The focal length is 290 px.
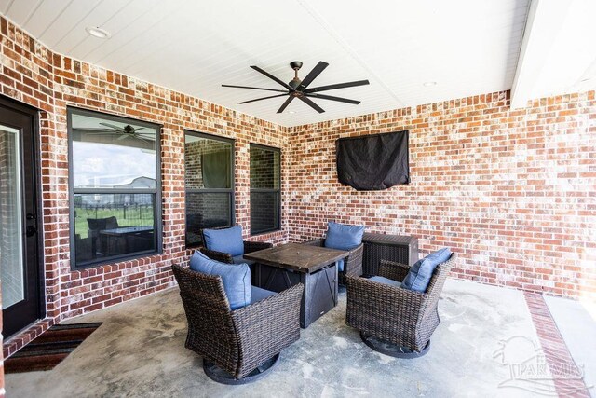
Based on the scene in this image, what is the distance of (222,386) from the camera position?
6.92ft

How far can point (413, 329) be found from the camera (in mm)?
2377

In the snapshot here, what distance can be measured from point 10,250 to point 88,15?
2.20 meters

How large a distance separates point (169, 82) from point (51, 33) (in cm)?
129

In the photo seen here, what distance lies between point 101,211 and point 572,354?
495 centimetres

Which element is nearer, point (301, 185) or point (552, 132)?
point (552, 132)

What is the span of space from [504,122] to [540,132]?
440 millimetres

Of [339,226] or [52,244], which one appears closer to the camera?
[52,244]

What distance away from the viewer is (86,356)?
97.7 inches

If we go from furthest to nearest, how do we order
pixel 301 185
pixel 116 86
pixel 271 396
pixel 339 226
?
1. pixel 301 185
2. pixel 339 226
3. pixel 116 86
4. pixel 271 396

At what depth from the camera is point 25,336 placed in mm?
2652

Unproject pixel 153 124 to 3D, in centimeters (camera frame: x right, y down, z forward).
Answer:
(-195, -100, 395)

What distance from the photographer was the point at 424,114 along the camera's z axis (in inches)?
185

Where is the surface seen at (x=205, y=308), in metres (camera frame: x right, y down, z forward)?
(-0.68, 0.80, 2.14)

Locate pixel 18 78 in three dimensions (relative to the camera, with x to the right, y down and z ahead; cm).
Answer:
(-245, -105, 257)

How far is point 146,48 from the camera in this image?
9.65 ft

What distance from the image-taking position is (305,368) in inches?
91.0

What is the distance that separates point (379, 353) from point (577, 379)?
142 centimetres

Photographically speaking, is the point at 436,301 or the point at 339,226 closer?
the point at 436,301

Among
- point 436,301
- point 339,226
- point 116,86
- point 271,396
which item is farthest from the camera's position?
point 339,226

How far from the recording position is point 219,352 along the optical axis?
85.4 inches

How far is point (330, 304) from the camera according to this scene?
3379 mm

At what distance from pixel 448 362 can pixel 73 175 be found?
4128mm
